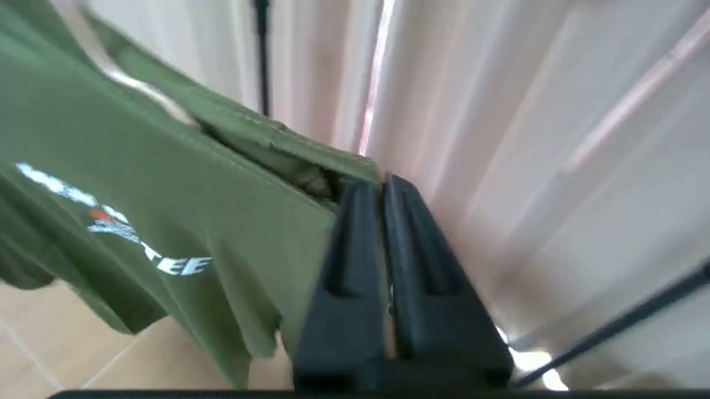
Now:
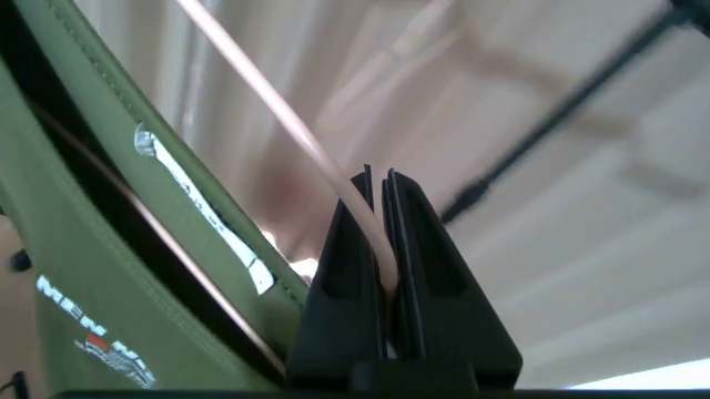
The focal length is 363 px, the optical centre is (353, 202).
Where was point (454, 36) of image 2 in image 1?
[683, 27]
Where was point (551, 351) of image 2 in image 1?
out of view
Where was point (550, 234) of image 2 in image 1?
out of view
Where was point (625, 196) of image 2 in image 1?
out of view
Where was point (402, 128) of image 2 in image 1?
[601, 150]
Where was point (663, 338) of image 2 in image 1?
out of view
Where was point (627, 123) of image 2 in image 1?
out of view
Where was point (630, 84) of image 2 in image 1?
out of view
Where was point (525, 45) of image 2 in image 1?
out of view
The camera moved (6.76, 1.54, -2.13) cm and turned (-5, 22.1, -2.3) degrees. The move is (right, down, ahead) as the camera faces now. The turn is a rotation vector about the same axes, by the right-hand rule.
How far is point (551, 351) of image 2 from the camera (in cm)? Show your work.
In image 1: out of view, so can't triangulate
Depth ~ 103.0 cm
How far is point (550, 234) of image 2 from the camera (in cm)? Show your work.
In image 1: out of view, so can't triangulate
Depth ~ 86.3 cm
